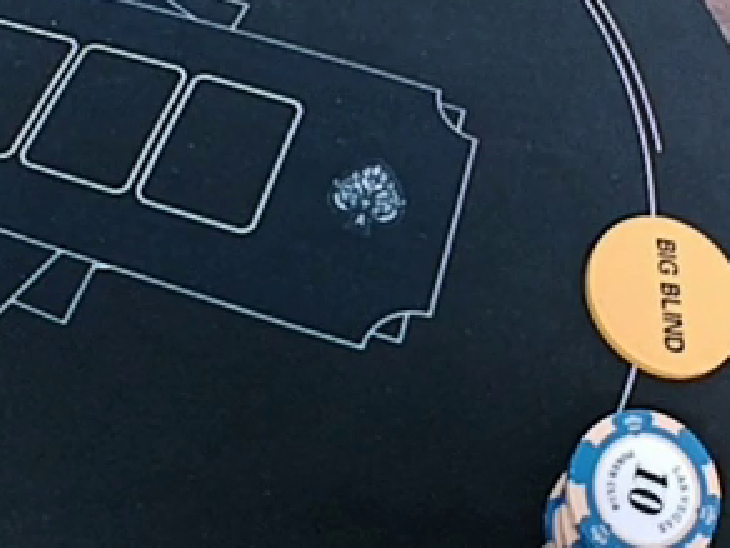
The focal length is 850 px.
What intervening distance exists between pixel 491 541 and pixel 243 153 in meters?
0.12

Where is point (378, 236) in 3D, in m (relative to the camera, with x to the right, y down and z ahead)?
(0.004, -0.010, 0.222)

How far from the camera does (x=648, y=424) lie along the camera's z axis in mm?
192

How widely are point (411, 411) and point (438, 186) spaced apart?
6.5 centimetres

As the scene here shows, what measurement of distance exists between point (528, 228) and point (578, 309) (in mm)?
26

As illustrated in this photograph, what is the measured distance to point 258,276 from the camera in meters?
0.21

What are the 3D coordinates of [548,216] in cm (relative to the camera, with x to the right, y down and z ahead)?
(5.1, -1.6, 23.2)

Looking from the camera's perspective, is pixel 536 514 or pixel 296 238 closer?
pixel 536 514

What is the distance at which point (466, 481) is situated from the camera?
19.4cm

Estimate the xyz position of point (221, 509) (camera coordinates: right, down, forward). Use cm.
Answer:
(-3.2, 5.2, 18.3)

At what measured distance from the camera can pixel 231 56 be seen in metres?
0.24

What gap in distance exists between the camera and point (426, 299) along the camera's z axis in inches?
8.46

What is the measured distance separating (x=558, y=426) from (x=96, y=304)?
4.63 inches

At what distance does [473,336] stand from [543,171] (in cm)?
5.8

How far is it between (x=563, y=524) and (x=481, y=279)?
6.8 centimetres

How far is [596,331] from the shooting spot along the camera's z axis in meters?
0.22

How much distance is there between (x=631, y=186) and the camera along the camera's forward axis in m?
0.24

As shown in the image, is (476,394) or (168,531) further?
(476,394)

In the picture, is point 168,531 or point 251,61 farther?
point 251,61

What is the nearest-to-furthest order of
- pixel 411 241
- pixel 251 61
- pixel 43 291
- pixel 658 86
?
pixel 43 291 < pixel 411 241 < pixel 251 61 < pixel 658 86

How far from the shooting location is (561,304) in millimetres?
220

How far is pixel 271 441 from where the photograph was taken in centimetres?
19.2

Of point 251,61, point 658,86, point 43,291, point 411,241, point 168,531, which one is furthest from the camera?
point 658,86
